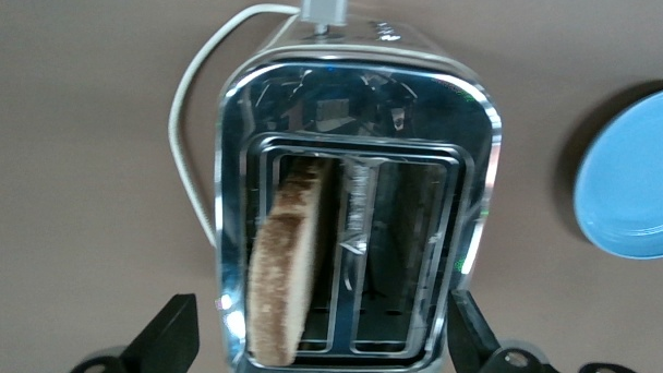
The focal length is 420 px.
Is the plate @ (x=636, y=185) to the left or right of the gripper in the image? Right
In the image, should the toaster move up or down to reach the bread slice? Down
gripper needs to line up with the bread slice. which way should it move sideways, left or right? Left
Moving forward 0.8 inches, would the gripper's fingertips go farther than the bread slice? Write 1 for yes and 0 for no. 0
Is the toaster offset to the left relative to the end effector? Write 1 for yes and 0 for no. 0
